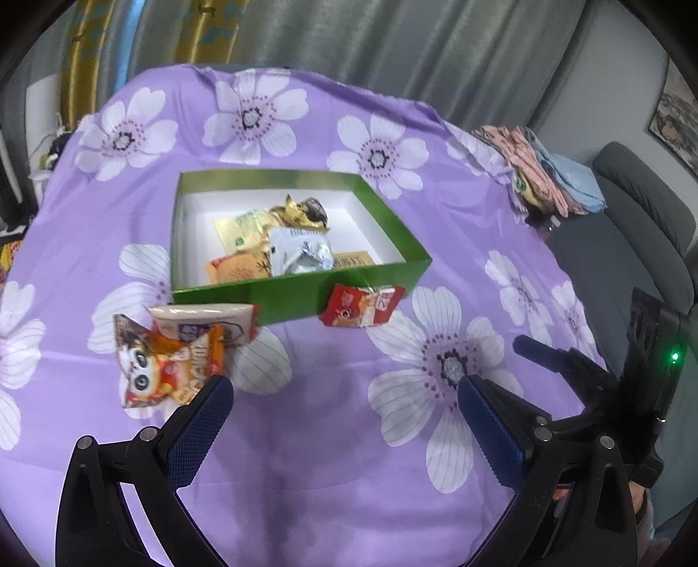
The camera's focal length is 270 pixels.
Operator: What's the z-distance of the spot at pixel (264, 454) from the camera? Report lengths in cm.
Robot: 17.7 cm
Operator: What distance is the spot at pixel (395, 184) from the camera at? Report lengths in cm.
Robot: 56.6 cm
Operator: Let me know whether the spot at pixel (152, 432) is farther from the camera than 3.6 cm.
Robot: yep
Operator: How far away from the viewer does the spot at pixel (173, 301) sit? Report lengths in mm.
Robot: 174 mm
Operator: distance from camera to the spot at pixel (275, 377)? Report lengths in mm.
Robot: 226 mm
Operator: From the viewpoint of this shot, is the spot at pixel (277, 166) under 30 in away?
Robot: yep
